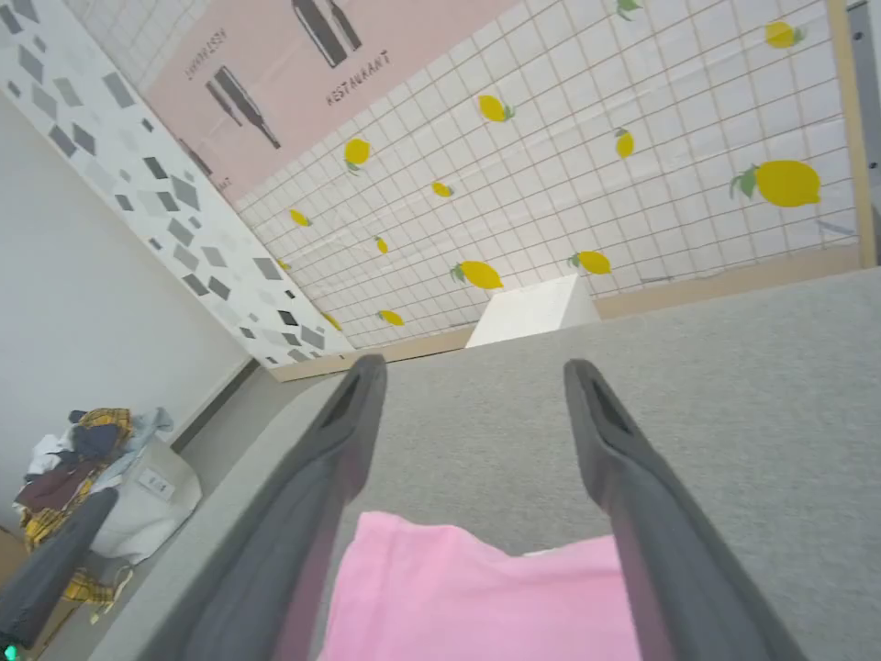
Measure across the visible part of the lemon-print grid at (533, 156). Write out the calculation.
Actual size: about 124.8 cm
Edge pixels: (245, 218), (837, 91)
Size in the image = sqrt((837 - 245)^2 + (218 - 91)^2) = 605 px
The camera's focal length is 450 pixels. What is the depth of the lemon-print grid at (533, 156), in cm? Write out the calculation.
Depth = focal length * actual size / size in the image = 450 * 124.8 / 605 = 92.8 cm
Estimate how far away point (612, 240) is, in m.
0.86
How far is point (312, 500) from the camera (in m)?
0.07
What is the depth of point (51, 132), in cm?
130.1
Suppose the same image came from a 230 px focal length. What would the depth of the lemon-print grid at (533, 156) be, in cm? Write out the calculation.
Depth = focal length * actual size / size in the image = 230 * 124.8 / 605 = 47.4 cm
